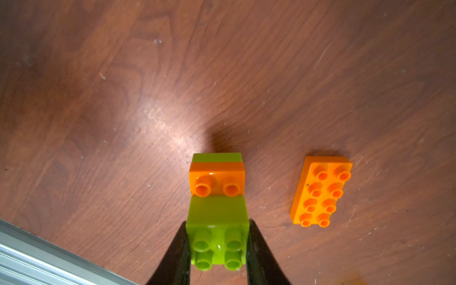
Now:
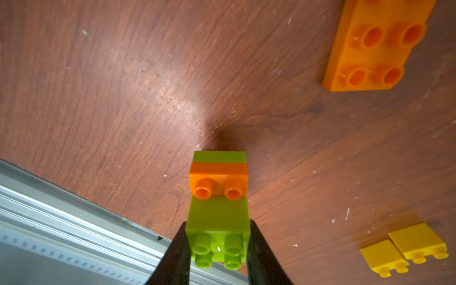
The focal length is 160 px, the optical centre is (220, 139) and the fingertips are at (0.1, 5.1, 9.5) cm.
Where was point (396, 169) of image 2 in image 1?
[342, 256]
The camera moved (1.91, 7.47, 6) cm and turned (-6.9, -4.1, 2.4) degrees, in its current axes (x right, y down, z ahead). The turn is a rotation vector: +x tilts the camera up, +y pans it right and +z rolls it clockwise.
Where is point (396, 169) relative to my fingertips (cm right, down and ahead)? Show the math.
Same point in image 1: (342, 256)
Lens distortion: small, but non-square pixels can throw off triangulation
Depth by eye ≈ 12.7 cm
Right of the camera ≈ 14.0 cm
Down from the camera ≈ 2.2 cm
From the fingertips = (right, down, depth) − fingertips = (14.0, 2.2, 12.7) − (0.1, 5.1, 9.5) = (13.9, -2.9, 3.2) cm
Between the fingers? no
